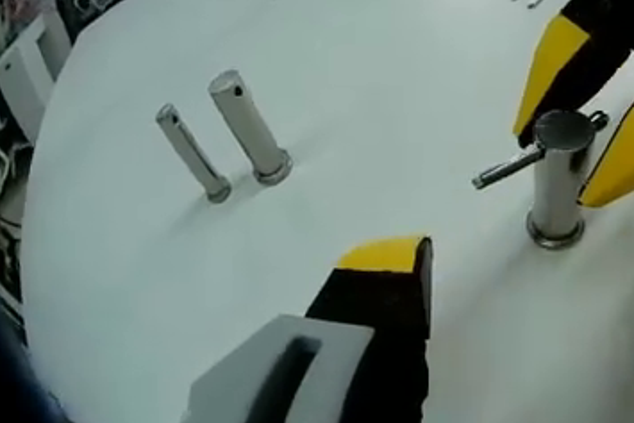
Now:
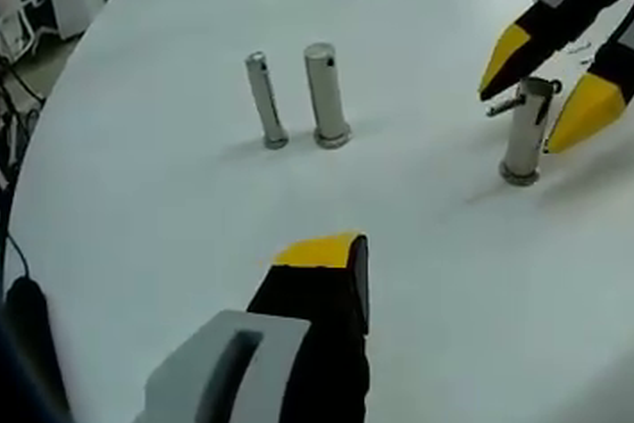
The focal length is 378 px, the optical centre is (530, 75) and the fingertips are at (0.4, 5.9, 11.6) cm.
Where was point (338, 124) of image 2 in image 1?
[273, 154]
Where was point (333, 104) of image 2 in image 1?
[258, 134]
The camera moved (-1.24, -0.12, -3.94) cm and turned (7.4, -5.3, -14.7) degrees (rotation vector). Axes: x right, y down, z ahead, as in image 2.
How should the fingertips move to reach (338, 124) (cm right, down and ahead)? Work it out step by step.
Same point in image 1: (273, 154)
Lens distortion: too large to triangulate
Depth by eye ~ 21.5 cm
Right of the camera ~ -12.1 cm
Down from the camera ~ 3.1 cm
From the fingertips = (right, down, depth) - fingertips = (-12.1, 3.1, 21.5) - (0.4, 5.9, 11.6) = (-12.5, -2.8, 9.9) cm
Between the fingers? no
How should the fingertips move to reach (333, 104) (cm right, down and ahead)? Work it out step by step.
Same point in image 1: (258, 134)
Lens distortion: too large to triangulate
Depth by eye ~ 20.6 cm
Right of the camera ~ -12.0 cm
Down from the camera ~ 1.8 cm
From the fingertips = (right, down, depth) - fingertips = (-12.0, 1.8, 20.6) - (0.4, 5.9, 11.6) = (-12.4, -4.1, 9.0) cm
Between the fingers? no
